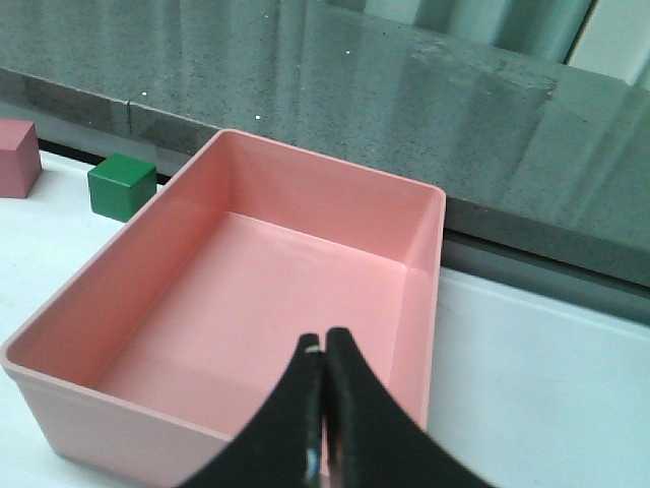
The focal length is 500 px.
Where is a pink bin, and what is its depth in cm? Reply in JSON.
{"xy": [271, 241], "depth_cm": 54.1}
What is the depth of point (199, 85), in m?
0.605
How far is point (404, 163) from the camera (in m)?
0.553
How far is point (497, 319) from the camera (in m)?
0.519
